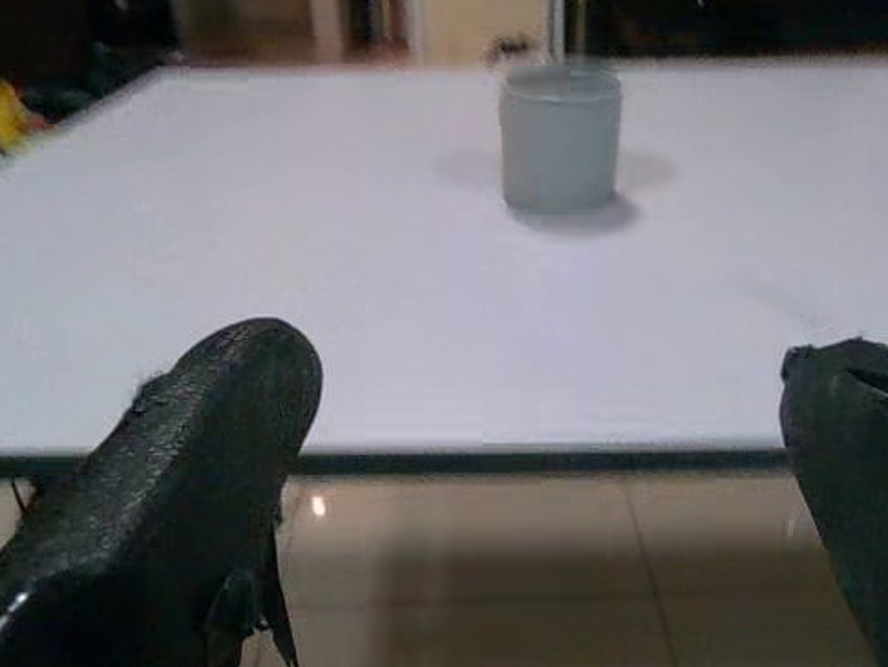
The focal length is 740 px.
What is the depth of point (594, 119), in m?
0.439
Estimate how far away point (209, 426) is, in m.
0.071
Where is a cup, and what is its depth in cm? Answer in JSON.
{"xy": [560, 139], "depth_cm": 44.4}
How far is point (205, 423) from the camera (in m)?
0.071
